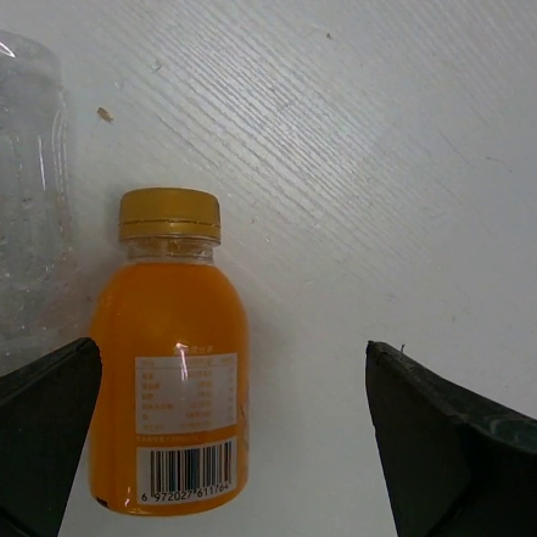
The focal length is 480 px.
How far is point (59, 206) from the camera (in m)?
0.201
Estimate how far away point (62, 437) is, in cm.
12.2
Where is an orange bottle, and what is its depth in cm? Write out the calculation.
Position in the image: (168, 441)
Opposite edges: (169, 189), (169, 514)
Span in the image = 514 - 189 = 325 px
Actual span ≈ 11.4 cm
Depth = focal length · actual span / span in the image = 480 · 11.4 / 325 = 16.8 cm
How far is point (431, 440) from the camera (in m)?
0.093
